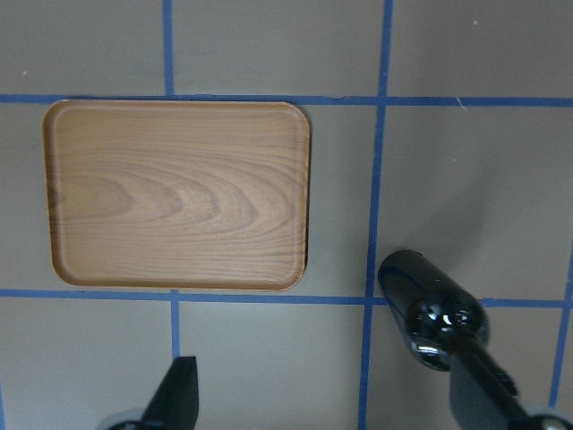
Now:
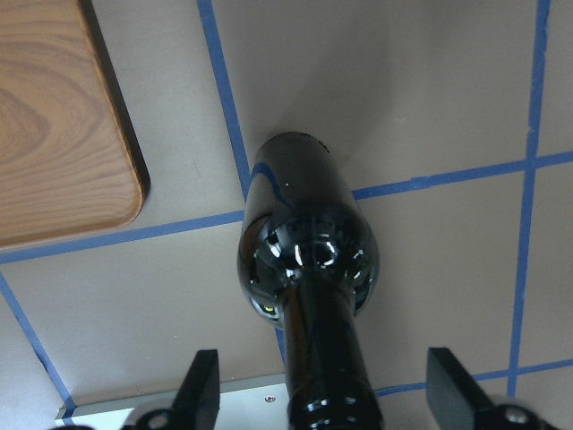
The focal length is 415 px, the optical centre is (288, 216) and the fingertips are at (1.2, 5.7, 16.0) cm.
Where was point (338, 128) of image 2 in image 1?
[439, 254]
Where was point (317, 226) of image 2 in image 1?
[457, 305]
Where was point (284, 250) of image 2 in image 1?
[438, 316]
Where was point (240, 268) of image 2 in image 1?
[403, 326]
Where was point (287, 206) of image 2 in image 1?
[432, 293]
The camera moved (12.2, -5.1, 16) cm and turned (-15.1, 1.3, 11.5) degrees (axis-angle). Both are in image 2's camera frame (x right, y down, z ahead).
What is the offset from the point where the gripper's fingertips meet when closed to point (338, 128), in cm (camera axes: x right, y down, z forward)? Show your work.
Same point in image 1: (439, 254)
Lens distortion: small
Without the rotation = (439, 254) rotated by (15.1, -1.3, -11.5) degrees = (425, 114)
Shift in x = 425 - 338 = 87 px
Pixels from centre = 425 - 288 = 137 px
Depth = (focal length * move right - pixels from centre * move ahead) / shift = (415 * 12.2 - 137 * 16) / 87 = (5063 - 2192) / 87 = 2871 / 87 = 33.0 cm
Right of the camera = (x - centre x) * depth / focal length = (338 - 288) * 33.0 / 415 = 4.0 cm
Down from the camera = (y - centre y) * depth / focal length = (128 - 216) * 33.0 / 415 = -7.0 cm
Offset = (right, down, depth) - fingertips = (4.0, -7.0, 33.0) - (1.2, 5.7, 16.0) = (2.8, -12.7, 17.0) cm
Would closing now pinch that exact spot? no
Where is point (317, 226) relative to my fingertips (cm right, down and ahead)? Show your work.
Same point in image 1: (457, 305)
Lens distortion: small
Without the rotation = (457, 305) rotated by (15.1, -1.3, -11.5) degrees = (448, 161)
Shift in x = 448 - 317 = 131 px
Pixels from centre = 448 - 288 = 160 px
Depth = (focal length * move right - pixels from centre * move ahead) / shift = (415 * 12.2 - 160 * 16) / 131 = (5063 - 2560) / 131 = 2503 / 131 = 19.1 cm
Right of the camera = (x - centre x) * depth / focal length = (317 - 288) * 19.1 / 415 = 1.3 cm
Down from the camera = (y - centre y) * depth / focal length = (226 - 216) * 19.1 / 415 = 0.5 cm
Offset = (right, down, depth) - fingertips = (1.3, 0.5, 19.1) - (1.2, 5.7, 16.0) = (0.1, -5.2, 3.1) cm
Would closing now pinch that exact spot? no
